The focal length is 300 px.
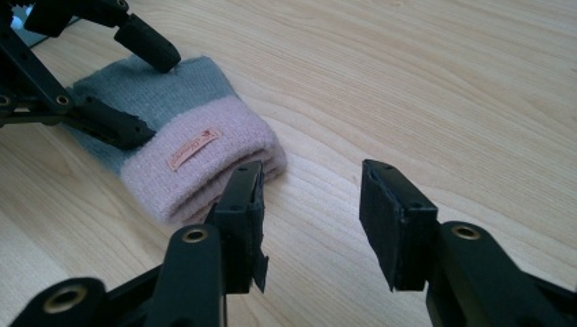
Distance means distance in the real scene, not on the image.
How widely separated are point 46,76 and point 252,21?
184 mm

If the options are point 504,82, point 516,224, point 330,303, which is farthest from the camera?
point 504,82

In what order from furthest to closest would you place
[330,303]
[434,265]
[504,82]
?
[504,82], [330,303], [434,265]

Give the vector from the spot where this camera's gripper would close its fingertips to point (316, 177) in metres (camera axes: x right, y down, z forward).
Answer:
(0.009, 0.003, 0.078)

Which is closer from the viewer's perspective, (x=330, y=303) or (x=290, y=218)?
(x=330, y=303)

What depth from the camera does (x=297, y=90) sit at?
9.07 inches

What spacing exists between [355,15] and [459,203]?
0.650ft

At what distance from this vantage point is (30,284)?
157mm

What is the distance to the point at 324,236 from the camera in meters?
0.171

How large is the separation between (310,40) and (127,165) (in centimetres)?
18.5

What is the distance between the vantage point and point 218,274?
0.057 m

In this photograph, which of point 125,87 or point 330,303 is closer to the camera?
point 330,303

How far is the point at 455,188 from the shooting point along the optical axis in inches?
7.34

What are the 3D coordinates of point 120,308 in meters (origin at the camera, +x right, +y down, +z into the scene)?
(-0.034, 0.030, 0.060)

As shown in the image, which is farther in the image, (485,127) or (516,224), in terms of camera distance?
(485,127)

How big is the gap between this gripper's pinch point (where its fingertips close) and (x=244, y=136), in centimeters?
6.0

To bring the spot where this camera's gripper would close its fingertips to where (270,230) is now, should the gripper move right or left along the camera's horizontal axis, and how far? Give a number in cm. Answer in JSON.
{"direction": "left", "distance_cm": 1.9}

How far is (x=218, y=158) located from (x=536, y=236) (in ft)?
0.611

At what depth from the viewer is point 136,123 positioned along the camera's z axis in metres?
0.170

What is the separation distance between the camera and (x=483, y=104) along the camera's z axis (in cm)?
22.2

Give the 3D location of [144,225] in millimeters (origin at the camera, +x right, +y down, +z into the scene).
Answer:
(-85, 37, 174)

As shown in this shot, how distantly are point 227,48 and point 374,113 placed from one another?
0.455 ft

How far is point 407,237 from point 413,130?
15.8cm

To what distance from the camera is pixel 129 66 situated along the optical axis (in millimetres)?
221

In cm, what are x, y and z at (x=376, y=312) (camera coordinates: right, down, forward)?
(4.5, 7.6, 15.0)

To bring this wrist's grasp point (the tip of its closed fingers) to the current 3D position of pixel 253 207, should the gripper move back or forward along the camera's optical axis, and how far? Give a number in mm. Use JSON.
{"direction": "back", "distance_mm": 34}

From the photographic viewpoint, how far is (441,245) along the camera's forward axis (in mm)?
67
